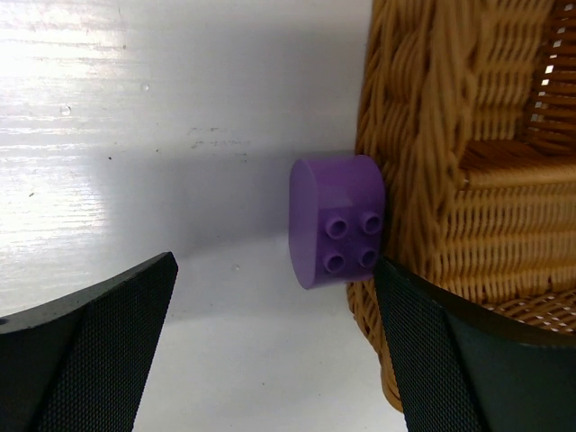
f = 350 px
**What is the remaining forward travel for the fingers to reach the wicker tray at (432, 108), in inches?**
Approximately 0.8 inches

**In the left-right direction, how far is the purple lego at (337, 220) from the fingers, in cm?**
2.6 centimeters right

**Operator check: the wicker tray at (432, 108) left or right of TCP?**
Right

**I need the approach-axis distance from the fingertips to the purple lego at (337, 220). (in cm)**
Approximately 0.7 centimeters

